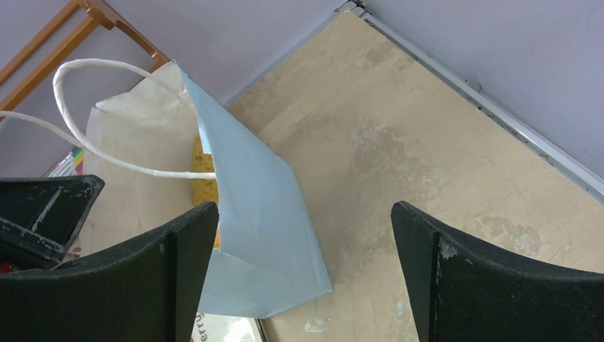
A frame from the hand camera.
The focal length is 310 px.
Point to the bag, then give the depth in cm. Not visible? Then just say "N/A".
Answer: (249, 206), 28.1 centimeters
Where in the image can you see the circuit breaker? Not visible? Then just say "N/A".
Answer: N/A
